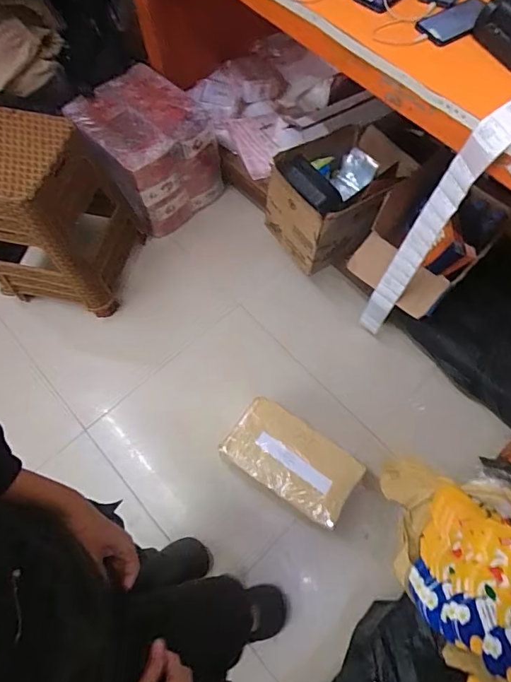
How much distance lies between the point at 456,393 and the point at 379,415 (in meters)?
0.245

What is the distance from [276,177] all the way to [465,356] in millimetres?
764

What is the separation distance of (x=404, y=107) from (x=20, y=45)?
108.1 centimetres

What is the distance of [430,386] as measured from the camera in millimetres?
1387

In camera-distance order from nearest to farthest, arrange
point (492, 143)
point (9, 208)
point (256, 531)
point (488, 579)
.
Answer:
point (492, 143) → point (488, 579) → point (9, 208) → point (256, 531)

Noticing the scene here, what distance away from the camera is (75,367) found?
149.1cm

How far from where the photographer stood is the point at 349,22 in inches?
33.21

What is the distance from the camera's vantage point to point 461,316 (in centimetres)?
138.9

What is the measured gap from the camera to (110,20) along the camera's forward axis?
1.436 meters

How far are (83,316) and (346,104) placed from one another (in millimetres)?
1100

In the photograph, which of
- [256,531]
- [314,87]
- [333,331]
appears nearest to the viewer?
[256,531]

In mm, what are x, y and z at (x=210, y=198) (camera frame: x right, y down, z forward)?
(-166, -531, 1680)

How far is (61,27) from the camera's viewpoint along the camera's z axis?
1454 mm

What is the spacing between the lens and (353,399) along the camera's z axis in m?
1.489

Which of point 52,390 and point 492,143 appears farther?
point 52,390

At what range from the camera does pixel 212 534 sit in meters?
1.347

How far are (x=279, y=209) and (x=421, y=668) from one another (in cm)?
114.5

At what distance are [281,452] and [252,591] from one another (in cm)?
36.0

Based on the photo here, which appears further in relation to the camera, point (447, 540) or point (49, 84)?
point (49, 84)

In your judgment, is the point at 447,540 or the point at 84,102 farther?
the point at 84,102

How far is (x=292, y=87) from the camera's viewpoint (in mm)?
1767

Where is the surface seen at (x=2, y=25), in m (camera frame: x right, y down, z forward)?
(-0.732, -0.918, 1.316)

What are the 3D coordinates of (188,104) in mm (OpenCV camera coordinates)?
(-219, -776, 1462)
